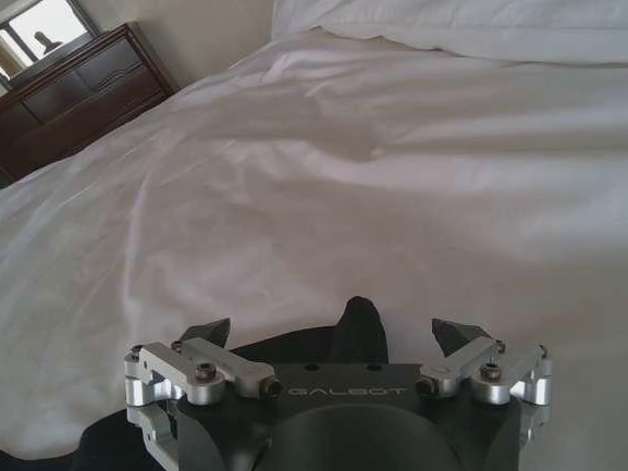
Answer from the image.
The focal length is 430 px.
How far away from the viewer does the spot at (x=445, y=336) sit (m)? Approx. 0.178 metres
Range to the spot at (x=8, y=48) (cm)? Approx. 261.8 centimetres
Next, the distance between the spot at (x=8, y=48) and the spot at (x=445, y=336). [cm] Approx. 336.2 centimetres
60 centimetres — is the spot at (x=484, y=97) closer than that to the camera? Yep
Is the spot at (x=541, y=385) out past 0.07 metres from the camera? Yep
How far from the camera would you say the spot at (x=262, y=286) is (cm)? Approx. 33.5 centimetres
